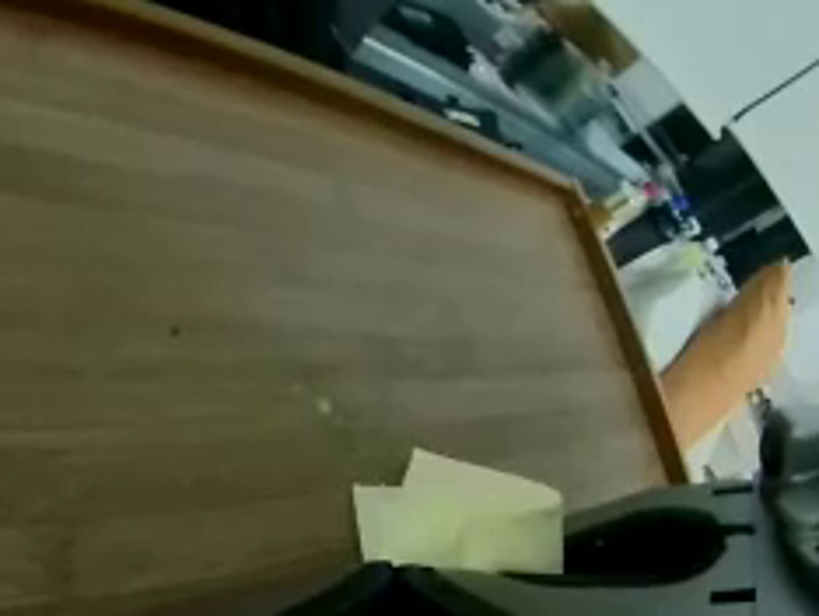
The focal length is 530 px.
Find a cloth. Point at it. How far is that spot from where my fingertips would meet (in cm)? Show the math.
Where the fingertips would meet: at (418, 559), depth ≈ 11.0 cm
Cloth: at (460, 516), depth ≈ 18.5 cm
Forward = object depth − fingertip depth = 18.5 − 11.0 = 7.5 cm
Right of the fingertips ≈ 2.1 cm
Down from the fingertips ≈ 1.9 cm
Total distance = √(forward² + right² + down²) = √(7.5² + 2.1² + 1.9²) = 8.0 cm
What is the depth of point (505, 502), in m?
0.183
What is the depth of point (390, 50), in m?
0.885
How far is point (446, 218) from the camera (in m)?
0.291
